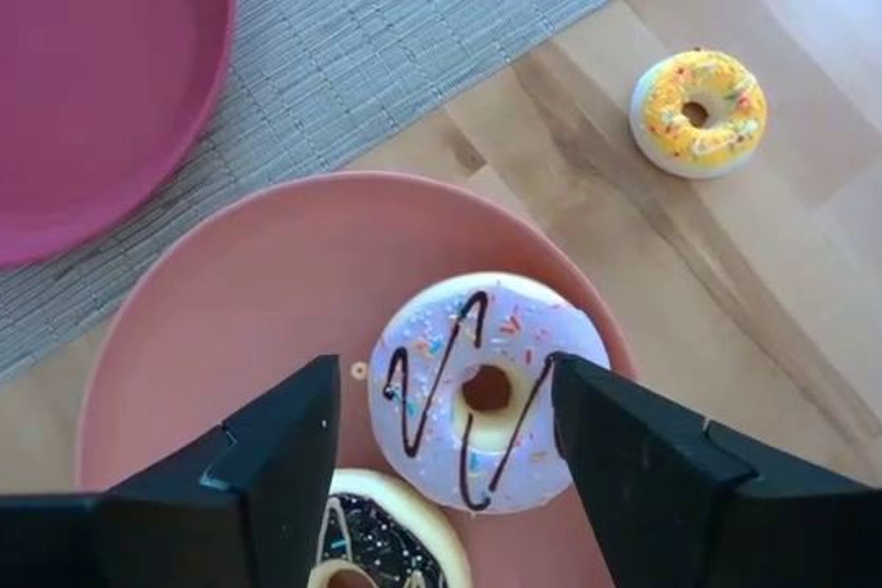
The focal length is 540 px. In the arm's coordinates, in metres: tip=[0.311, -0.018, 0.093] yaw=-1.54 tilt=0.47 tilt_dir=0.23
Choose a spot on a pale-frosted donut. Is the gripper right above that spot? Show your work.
Pale-frosted donut: at (477, 395)
Spot straight below the gripper: (463, 373)
Error right in the image ≈ 0.005 m
Error up in the image ≈ -0.007 m
Image right, in the arm's axes = (cos(yaw), sin(yaw)) = (cos(-1.54), sin(-1.54)) = (0.031, -1.000)
Image up, in the arm's axes = (-sin(yaw), cos(yaw)) = (1.000, 0.031)
Move = error right * image right + error up * image up = 0.005 * (0.031, -1.000) + (-0.007) * (1.000, 0.031) = (-0.007, -0.005) m
Target = tip + move = (0.311, -0.018) + (-0.007, -0.005) = (0.304, -0.023) m
Distance to move = sqrt((-0.007)^2 + (-0.005)^2) = 0.009 m
Lined up (within 0.02 m)? 0.009 < 0.02, so yes
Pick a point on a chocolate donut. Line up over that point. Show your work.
Chocolate donut: at (363, 560)
Spot straight below the gripper: (463, 373)
Error right in the image ≈ -0.032 m
Error up in the image ≈ -0.060 m
Image right, in the arm's axes = (cos(yaw), sin(yaw)) = (cos(-1.54), sin(-1.54)) = (0.031, -1.000)
Image up, in the arm's axes = (-sin(yaw), cos(yaw)) = (1.000, 0.031)
Move = error right * image right + error up * image up = -0.032 * (0.031, -1.000) + (-0.060) * (1.000, 0.031) = (-0.061, 0.030) m
Target = tip + move = (0.311, -0.018) + (-0.061, 0.030) = (0.250, 0.012) m
Distance to move = sqrt((-0.061)^2 + 0.030^2) = 0.068 m
Lined up before the move (within 0.02 m)? 0.068 >= 0.02, so no
